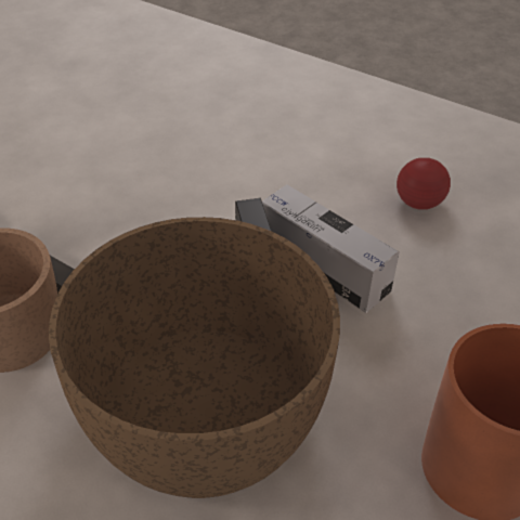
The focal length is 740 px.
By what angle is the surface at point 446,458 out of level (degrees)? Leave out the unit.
89
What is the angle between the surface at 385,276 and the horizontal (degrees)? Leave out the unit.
90
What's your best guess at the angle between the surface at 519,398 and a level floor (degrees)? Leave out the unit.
89
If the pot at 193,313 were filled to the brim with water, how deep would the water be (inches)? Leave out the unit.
3.7
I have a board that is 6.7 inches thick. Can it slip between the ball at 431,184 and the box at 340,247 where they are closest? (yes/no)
No
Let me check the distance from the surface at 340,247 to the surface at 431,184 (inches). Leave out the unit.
4.6
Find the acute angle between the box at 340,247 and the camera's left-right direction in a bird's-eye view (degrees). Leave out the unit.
44
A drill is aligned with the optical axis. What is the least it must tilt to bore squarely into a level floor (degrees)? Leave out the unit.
45
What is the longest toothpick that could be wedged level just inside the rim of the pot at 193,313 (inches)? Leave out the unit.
6.3
